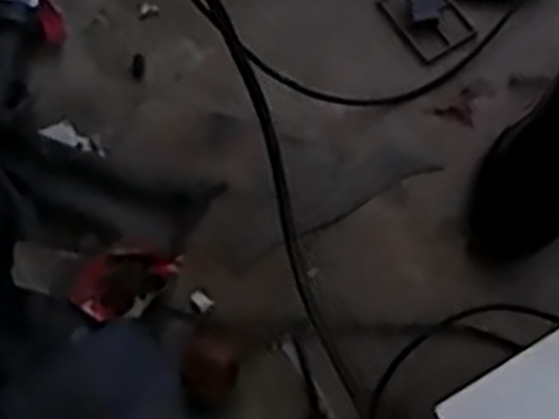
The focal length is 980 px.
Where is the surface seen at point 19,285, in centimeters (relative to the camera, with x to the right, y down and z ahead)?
(-22.0, 6.4, 90.0)

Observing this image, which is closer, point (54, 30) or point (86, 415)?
point (86, 415)

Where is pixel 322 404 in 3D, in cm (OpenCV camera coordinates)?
(3.8, 16.6, 85.5)

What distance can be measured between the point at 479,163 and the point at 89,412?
0.407 m

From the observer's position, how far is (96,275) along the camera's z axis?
0.906 m

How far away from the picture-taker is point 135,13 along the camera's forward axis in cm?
103.2

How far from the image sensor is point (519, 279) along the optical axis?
2.879ft

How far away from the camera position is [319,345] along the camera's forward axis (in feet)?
2.863

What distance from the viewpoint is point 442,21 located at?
98.6 cm

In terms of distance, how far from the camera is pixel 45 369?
0.871 m

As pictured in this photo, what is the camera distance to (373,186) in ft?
3.057

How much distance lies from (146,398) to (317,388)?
142 mm

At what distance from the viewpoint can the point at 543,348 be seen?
700 millimetres

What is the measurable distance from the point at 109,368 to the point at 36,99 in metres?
0.280

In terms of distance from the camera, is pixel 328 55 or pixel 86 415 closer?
pixel 86 415

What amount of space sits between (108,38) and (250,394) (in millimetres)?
395

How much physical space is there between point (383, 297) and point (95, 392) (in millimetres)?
255

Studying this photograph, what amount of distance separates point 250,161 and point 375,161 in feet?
0.391

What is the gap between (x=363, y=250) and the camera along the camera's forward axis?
90.6 centimetres

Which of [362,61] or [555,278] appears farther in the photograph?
[362,61]

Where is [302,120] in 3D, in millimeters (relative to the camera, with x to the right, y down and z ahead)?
(22, -87, 966)
